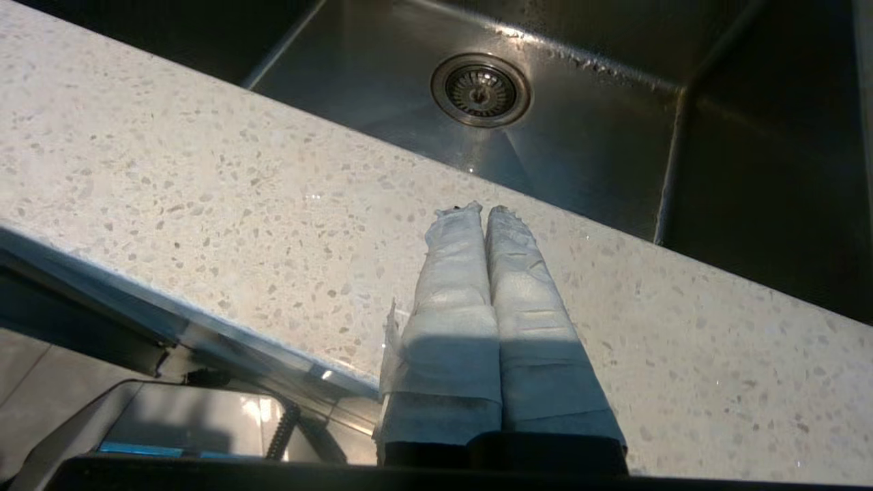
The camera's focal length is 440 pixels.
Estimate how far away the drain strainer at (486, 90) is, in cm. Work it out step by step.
Physical size ≈ 11.7 cm
Edges: (432, 90), (528, 90)
Size in pixels = 528 - 432 = 96 px
Distance = focal length * physical size / size in pixels = 440 * 11.7 / 96 = 53.6 cm
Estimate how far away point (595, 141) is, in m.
0.501
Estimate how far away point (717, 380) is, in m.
0.157
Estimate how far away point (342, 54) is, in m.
0.535
